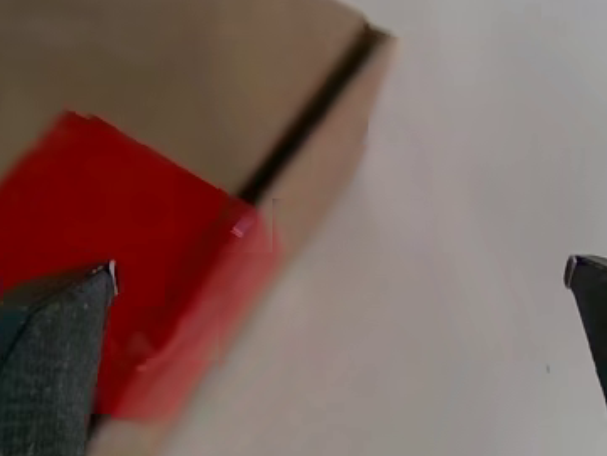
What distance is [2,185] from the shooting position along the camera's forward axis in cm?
13.1

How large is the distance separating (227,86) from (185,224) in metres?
0.031

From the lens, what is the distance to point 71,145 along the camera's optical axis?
0.133 meters

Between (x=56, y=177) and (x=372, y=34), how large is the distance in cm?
7.2

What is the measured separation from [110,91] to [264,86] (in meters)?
0.032

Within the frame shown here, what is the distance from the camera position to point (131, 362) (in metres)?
0.117

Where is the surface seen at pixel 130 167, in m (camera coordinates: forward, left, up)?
(0.131, 0.034, 0.012)

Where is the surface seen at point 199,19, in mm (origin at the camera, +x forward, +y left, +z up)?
(143, 22, 45)

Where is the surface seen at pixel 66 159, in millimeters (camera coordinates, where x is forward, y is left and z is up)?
(132, 47, 14)

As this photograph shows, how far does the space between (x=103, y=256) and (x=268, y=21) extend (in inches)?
2.38

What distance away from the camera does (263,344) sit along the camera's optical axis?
17.5 centimetres

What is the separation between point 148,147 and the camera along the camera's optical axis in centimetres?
13.2

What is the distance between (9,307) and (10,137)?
69mm

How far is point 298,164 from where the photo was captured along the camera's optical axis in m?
0.137

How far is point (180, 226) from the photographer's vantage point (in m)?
0.126

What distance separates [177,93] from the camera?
0.137 m

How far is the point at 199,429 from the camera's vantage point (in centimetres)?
16.7

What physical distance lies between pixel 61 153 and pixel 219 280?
0.041m
